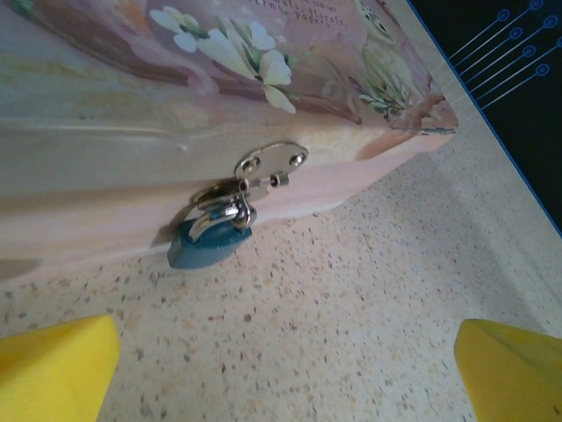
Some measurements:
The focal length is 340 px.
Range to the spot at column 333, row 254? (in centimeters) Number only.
19.7
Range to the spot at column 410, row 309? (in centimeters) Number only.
21.7
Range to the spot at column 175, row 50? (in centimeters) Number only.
7.0
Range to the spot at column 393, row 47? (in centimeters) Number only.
15.5
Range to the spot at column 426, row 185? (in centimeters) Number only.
31.1
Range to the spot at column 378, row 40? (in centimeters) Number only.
14.7
